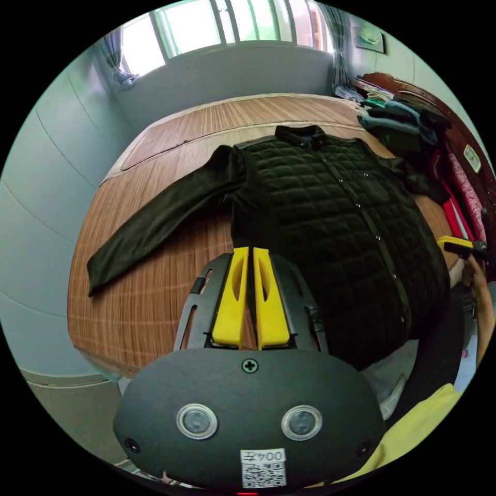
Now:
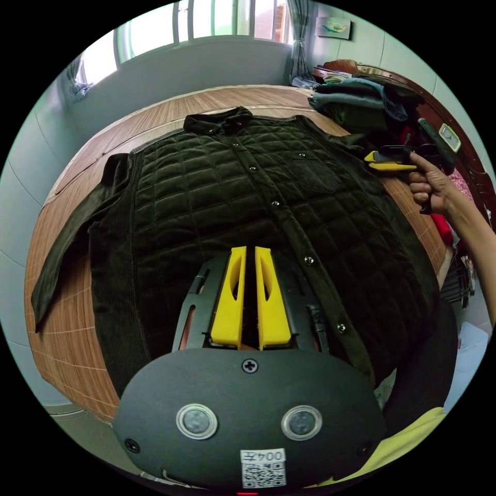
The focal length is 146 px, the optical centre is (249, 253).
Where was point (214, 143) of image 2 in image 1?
[308, 155]
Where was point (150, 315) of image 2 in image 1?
[299, 260]
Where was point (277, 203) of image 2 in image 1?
[359, 205]
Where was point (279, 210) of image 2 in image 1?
[361, 210]
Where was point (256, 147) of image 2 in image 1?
[337, 164]
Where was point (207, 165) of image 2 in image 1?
[310, 172]
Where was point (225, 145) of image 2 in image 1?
[315, 159]
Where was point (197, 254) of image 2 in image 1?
[324, 227]
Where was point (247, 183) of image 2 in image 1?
[340, 190]
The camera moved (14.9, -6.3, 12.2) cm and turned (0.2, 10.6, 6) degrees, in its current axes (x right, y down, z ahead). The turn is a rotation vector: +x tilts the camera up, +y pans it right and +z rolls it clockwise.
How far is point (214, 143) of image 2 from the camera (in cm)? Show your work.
Match in image 1: (308, 155)
Lens distortion: too large to triangulate
Depth ≈ 25.3 cm
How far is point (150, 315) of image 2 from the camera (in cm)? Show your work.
Match in image 1: (299, 260)
Lens distortion: too large to triangulate
Depth ≈ 13.0 cm
